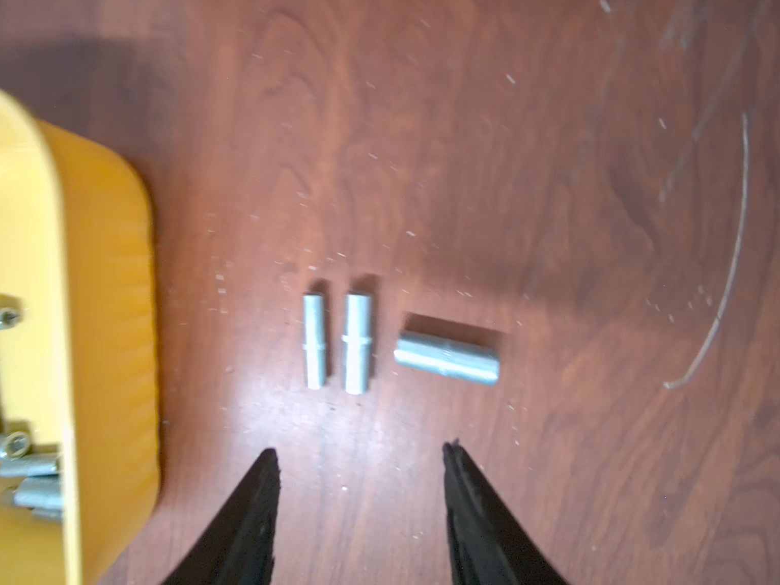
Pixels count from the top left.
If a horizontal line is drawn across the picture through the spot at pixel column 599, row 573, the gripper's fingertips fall above it.
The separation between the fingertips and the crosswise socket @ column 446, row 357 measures 3.0 inches.
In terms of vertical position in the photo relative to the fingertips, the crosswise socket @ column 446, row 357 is further up.
